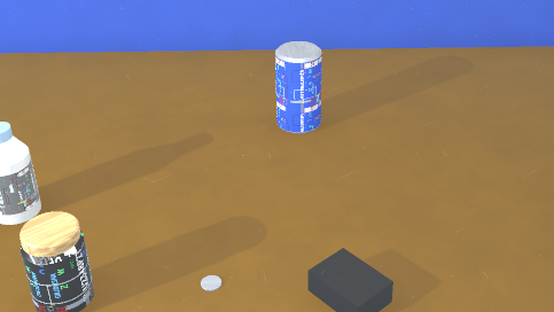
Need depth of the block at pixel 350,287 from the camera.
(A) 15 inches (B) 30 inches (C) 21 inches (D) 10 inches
(B) 30 inches
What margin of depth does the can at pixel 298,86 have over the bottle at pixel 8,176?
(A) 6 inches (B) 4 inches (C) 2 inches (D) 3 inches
(A) 6 inches
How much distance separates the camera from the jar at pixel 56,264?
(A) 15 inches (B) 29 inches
(B) 29 inches
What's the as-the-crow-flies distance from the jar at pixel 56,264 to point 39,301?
2 inches
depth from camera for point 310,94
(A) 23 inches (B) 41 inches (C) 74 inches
(B) 41 inches
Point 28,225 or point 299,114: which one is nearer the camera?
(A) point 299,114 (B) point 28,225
(B) point 28,225
